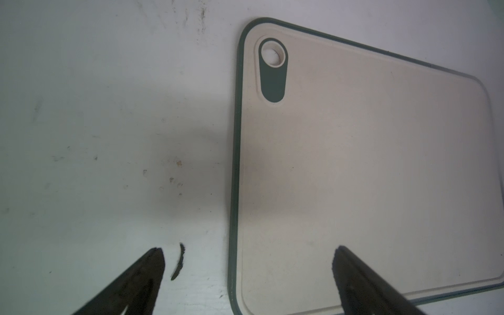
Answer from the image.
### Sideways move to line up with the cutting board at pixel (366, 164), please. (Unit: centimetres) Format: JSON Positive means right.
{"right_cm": 13.3}

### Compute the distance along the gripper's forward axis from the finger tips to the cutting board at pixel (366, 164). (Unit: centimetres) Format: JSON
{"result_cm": 11.2}

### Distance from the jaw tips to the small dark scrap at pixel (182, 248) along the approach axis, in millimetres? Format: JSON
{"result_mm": 35}

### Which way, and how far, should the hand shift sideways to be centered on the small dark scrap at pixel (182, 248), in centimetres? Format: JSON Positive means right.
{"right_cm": -5.6}

